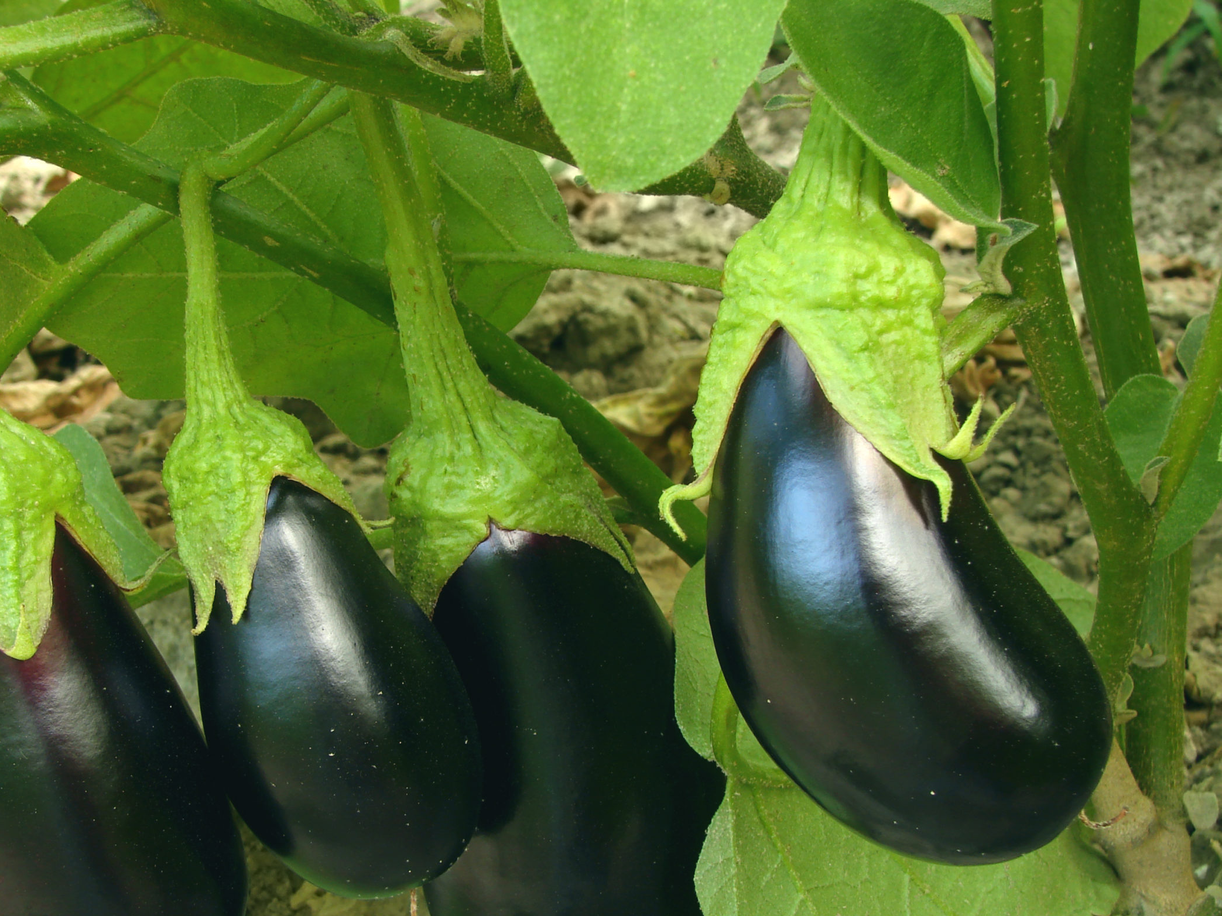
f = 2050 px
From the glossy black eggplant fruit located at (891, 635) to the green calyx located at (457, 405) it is 134 mm.
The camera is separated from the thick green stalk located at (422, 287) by 507 mm.
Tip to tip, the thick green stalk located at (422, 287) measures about 88 mm.
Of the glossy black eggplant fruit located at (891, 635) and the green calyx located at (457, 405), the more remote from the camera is the green calyx.
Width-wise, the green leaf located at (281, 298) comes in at 106 mm.
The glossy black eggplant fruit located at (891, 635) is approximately 67 mm in width.
